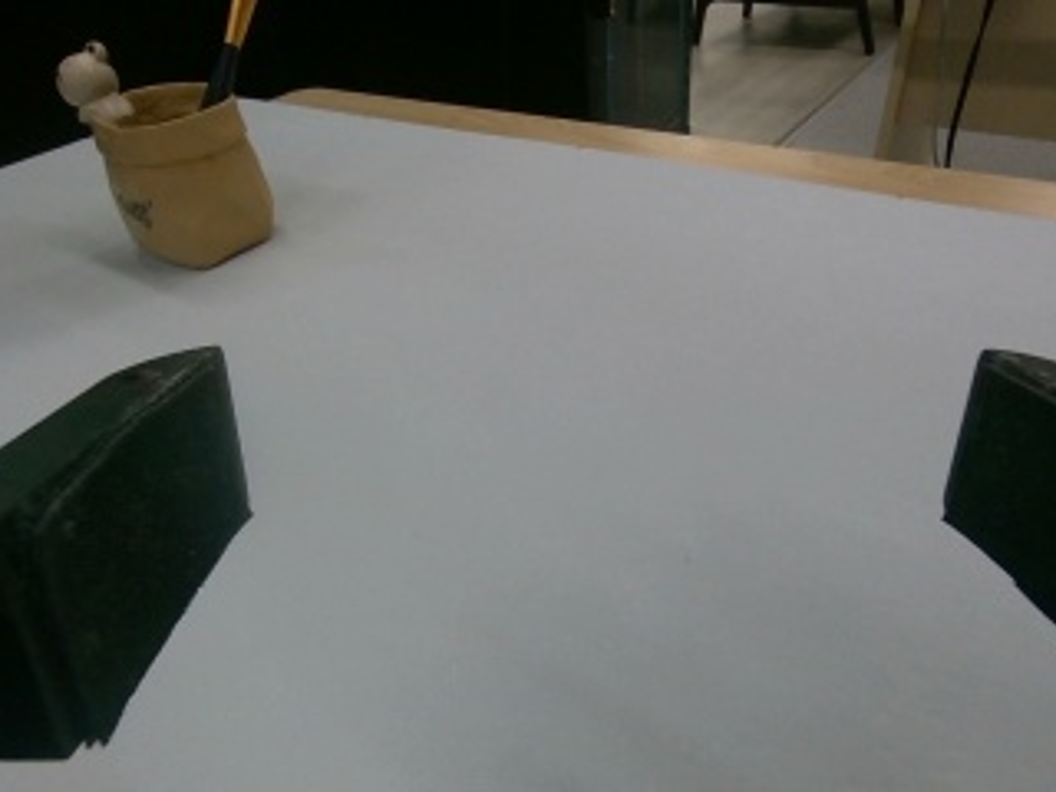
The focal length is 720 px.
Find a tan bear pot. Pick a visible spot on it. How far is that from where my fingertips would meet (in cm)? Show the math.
Where the fingertips would meet: pixel (613, 437), depth ≈ 11.2 cm
Tan bear pot: pixel (189, 189), depth ≈ 35.7 cm
Forward = object depth - fingertip depth = 35.7 - 11.2 = 24.5 cm
Right of the fingertips ≈ -19.2 cm
Down from the fingertips ≈ -10.9 cm
Straight-line distance = √(forward² + right² + down²) = √(24.5² + (-19.2)² + (-10.9)²) = 33.0 cm
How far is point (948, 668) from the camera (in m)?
0.176
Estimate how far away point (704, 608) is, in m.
0.196
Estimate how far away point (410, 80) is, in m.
1.471
